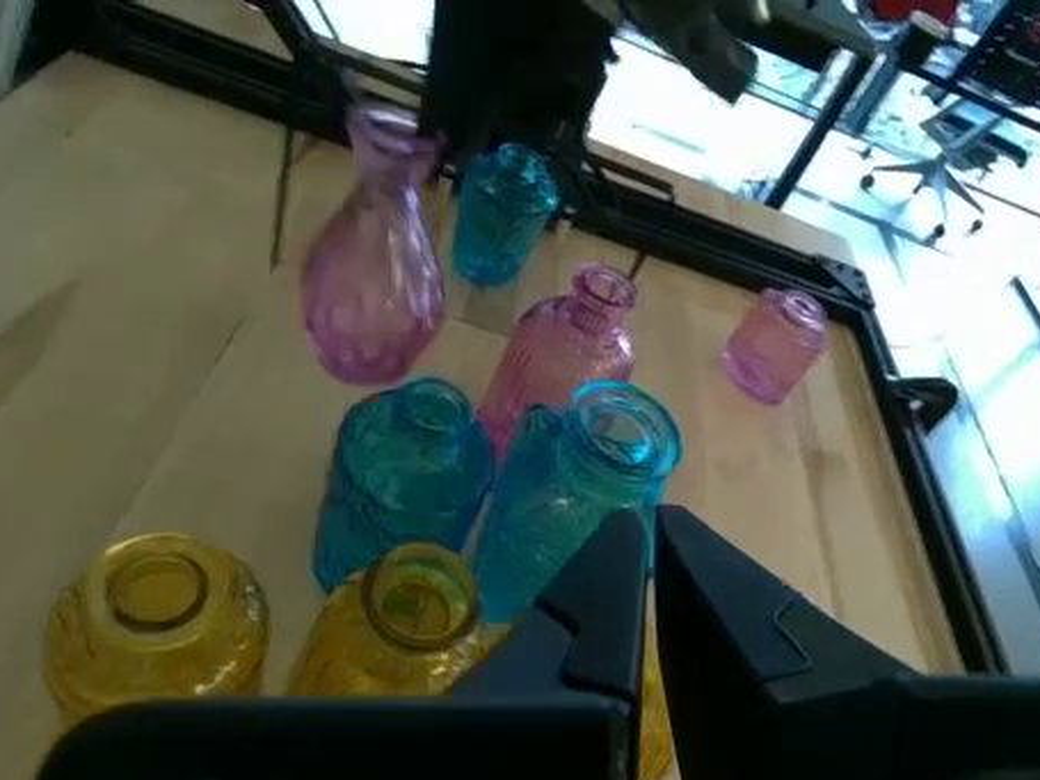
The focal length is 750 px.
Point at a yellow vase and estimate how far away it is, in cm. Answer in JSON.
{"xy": [158, 621], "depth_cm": 20.4}
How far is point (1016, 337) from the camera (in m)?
3.04
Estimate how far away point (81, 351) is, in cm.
40.8
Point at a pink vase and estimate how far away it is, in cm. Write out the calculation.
Location: (371, 271)
Edge pixels: (312, 244), (433, 244)
Size in pixels = 433 - 312 = 121 px
True size ≈ 4.8 cm
Distance = focal length · true size / size in pixels = 750 · 4.8 / 121 = 29.8 cm
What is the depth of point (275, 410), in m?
0.38
